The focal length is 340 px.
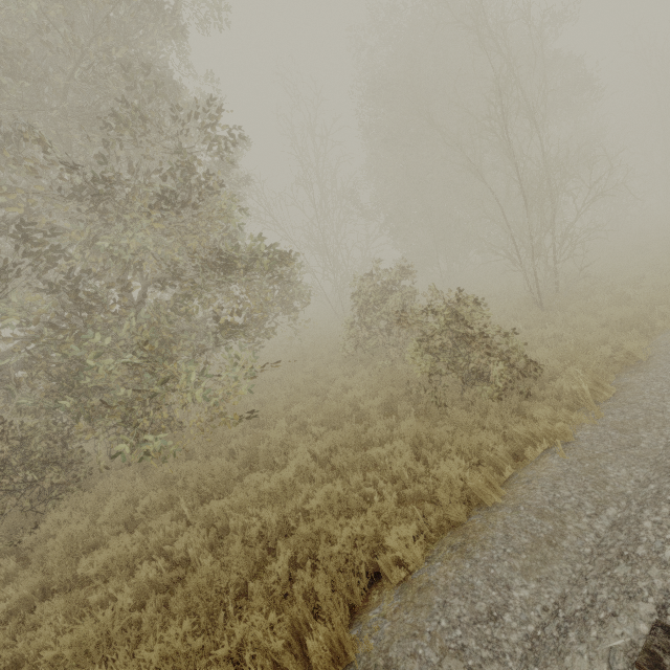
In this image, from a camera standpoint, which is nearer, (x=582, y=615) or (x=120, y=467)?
(x=582, y=615)

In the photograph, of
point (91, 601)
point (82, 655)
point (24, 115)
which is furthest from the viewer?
point (24, 115)

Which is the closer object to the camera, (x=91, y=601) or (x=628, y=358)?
(x=91, y=601)

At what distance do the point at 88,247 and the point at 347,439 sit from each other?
21.5 ft

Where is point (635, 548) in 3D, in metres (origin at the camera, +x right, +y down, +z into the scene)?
(2.69, 1.90, 2.99)

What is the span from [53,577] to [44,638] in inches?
47.2

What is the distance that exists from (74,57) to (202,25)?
12.8 feet

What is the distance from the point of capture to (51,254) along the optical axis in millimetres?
7320

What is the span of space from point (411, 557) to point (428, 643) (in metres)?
1.04

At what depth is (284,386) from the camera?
1129cm

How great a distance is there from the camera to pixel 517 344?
638 cm

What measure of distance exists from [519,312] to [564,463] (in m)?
8.42

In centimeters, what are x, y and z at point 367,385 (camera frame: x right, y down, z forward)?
(85, 131, 866)

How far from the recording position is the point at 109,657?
360 cm

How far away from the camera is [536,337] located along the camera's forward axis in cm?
920

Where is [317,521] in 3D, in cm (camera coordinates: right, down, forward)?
(-23, 245, 439)

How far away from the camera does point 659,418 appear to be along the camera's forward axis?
4641 millimetres

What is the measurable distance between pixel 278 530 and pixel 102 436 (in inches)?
187

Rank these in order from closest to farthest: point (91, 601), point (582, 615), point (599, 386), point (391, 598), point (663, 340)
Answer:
point (582, 615), point (391, 598), point (91, 601), point (599, 386), point (663, 340)

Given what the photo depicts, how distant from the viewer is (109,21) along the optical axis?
6348 millimetres

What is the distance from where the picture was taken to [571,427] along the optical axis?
5.16m

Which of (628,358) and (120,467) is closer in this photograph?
(628,358)

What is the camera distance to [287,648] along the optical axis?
3.21m
